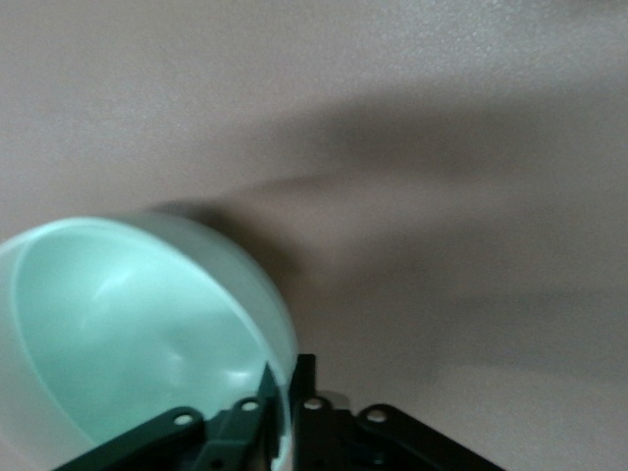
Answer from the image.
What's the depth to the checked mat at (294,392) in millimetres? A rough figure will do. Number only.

Not in this picture.

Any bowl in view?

Yep.

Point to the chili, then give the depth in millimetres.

No chili in view.

